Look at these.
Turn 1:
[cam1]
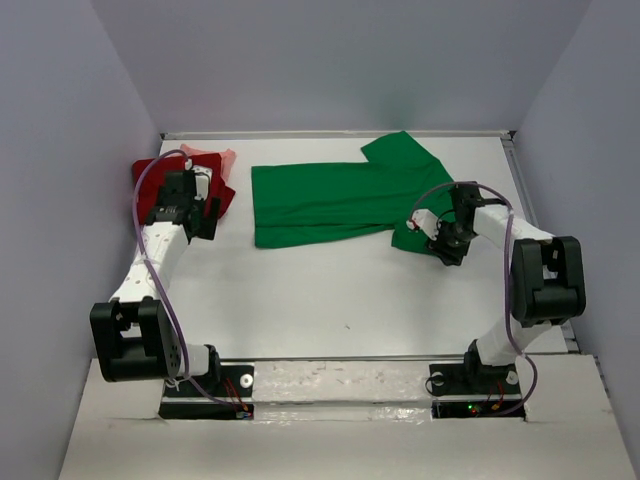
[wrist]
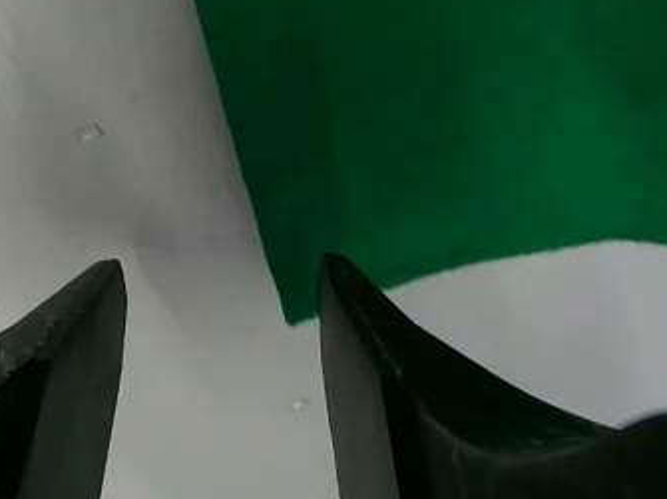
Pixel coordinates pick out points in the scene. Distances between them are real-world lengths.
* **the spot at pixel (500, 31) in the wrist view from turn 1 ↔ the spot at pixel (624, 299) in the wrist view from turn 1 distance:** 83 mm
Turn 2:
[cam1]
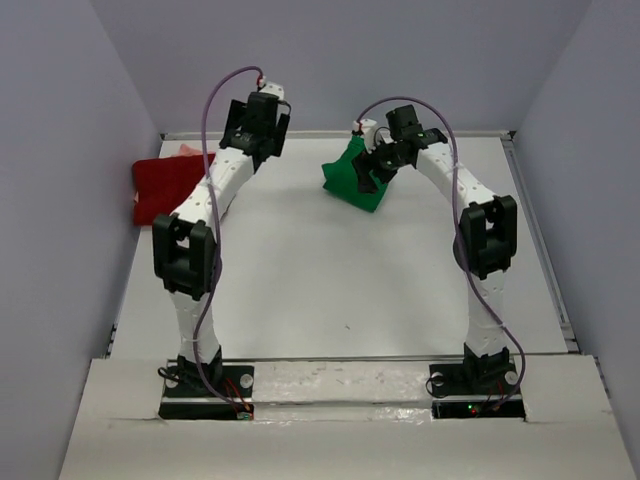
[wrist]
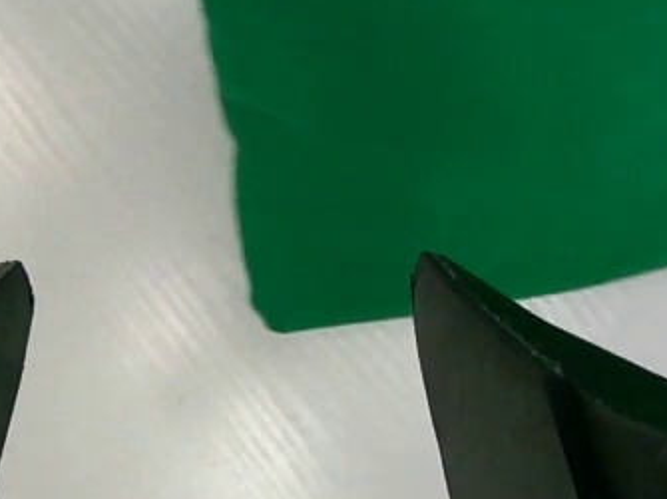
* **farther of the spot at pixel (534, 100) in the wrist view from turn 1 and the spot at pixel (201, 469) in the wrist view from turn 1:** the spot at pixel (201, 469) in the wrist view from turn 1
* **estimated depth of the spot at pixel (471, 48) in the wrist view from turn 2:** 242 mm
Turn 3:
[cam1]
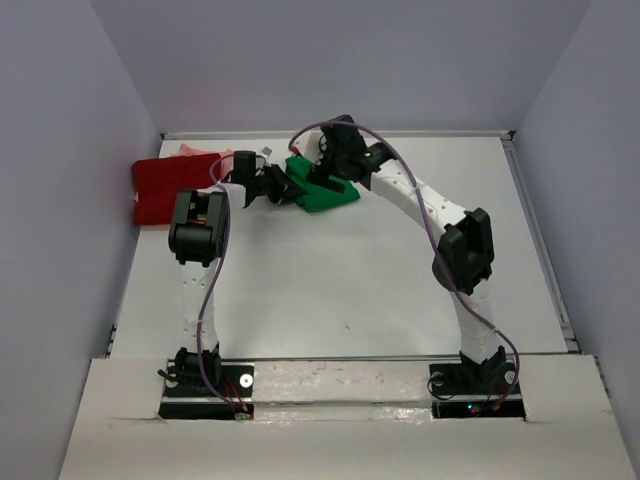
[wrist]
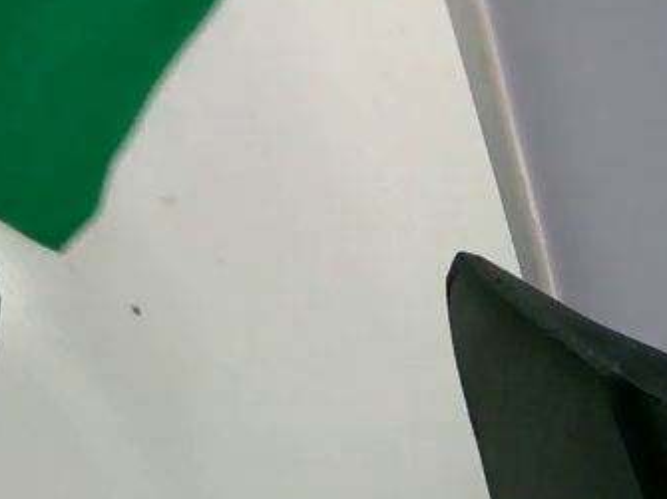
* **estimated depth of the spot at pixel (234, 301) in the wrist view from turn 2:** 267 mm
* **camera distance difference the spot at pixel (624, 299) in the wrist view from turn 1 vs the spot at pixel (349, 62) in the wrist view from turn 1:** 54 mm
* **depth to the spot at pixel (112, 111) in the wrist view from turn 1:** 138 mm
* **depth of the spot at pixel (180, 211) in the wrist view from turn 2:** 259 mm
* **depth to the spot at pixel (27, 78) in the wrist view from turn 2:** 249 mm
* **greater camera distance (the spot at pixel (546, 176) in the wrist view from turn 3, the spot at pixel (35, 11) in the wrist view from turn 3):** the spot at pixel (546, 176) in the wrist view from turn 3
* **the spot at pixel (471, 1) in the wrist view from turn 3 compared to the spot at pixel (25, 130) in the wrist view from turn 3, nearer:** the spot at pixel (25, 130) in the wrist view from turn 3
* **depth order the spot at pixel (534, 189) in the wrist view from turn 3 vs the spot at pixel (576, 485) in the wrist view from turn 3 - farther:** the spot at pixel (534, 189) in the wrist view from turn 3
